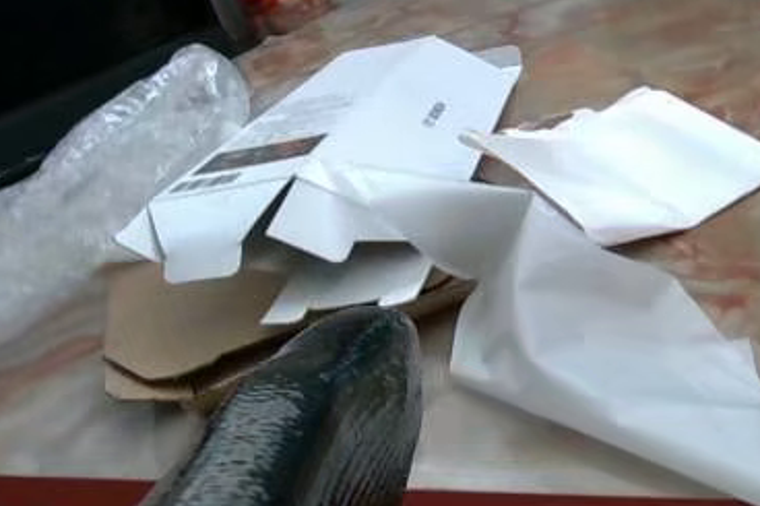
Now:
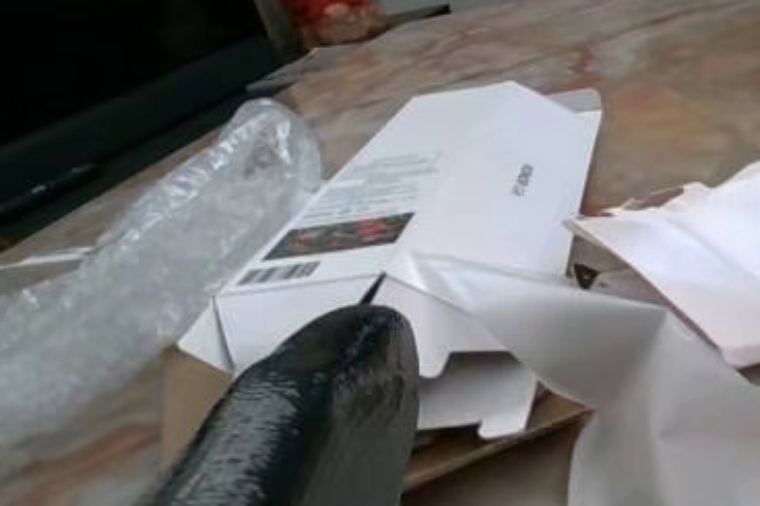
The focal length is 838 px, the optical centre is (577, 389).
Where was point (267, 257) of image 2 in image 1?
[196, 172]
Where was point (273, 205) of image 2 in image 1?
[205, 135]
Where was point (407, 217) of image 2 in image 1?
[321, 137]
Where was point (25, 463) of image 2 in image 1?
out of view
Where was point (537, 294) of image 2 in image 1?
[427, 187]
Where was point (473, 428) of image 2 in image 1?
[375, 304]
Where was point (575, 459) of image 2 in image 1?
[459, 322]
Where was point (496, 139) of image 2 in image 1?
[413, 81]
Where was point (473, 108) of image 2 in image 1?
[395, 58]
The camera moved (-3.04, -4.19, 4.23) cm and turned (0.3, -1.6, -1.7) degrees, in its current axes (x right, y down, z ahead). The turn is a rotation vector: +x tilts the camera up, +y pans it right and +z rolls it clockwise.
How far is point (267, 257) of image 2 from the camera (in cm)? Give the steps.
Same point in image 1: (196, 172)
Lens distortion: small
Corrected for the turn = (196, 172) rotated by (-0.3, 1.6, 1.7) degrees = (231, 169)
Parallax in y = 169 - 257 = -88 px
Pixels from centre = 169 - 389 = -220 px
Depth = (focal length * move down - pixels from centre * move ahead) / parallax = (838 * (-4.19) - (-220) * 4.23) / (-88) = (-3511.22 - (-930.6)) / (-88) = -2580.62 / (-88) = 29.3 cm
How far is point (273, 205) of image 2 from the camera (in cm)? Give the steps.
Same point in image 1: (205, 135)
Lens distortion: small
Corrected for the turn = (205, 135) rotated by (-0.3, 1.6, 1.7) degrees = (241, 132)
Parallax in y = 132 - 205 = -73 px
Pixels from centre = 132 - 389 = -257 px
Depth = (focal length * move down - pixels from centre * move ahead) / parallax = (838 * (-4.19) - (-257) * 4.23) / (-73) = (-3511.22 - (-1087.11)) / (-73) = -2424.11 / (-73) = 33.2 cm
